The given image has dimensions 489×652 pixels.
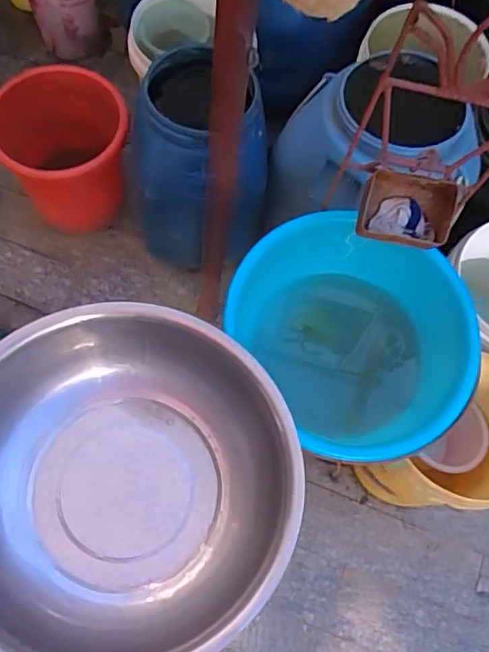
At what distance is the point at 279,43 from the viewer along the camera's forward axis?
1408 millimetres

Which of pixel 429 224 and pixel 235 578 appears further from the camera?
pixel 429 224

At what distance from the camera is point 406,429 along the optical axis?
756 millimetres

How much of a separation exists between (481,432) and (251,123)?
770 mm

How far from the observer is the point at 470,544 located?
1213mm

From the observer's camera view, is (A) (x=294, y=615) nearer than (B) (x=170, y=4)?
Yes

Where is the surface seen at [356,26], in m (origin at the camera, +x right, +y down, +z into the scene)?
(0.266, -0.711, 1.376)

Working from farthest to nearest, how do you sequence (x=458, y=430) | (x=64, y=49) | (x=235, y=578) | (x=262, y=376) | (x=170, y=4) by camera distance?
1. (x=64, y=49)
2. (x=170, y=4)
3. (x=458, y=430)
4. (x=262, y=376)
5. (x=235, y=578)

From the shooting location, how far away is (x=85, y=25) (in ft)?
5.380

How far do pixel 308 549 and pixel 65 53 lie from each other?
5.190 feet

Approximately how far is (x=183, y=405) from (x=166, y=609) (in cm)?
23.1

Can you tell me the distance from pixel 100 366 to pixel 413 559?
929 millimetres

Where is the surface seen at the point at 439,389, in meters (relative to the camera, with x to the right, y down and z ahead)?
(0.289, 0.099, 0.809)

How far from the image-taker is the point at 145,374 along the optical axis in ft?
2.117

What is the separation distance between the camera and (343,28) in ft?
4.545

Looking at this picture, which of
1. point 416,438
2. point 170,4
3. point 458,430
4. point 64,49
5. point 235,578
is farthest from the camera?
point 64,49

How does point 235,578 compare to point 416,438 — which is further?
point 416,438

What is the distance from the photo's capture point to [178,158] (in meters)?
1.088

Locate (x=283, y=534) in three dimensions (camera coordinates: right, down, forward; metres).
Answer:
(0.038, 0.209, 0.517)

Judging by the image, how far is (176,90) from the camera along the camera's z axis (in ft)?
3.887

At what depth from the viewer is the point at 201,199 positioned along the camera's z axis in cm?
107.9

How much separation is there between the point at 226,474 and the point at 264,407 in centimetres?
11.2

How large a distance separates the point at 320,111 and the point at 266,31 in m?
0.388
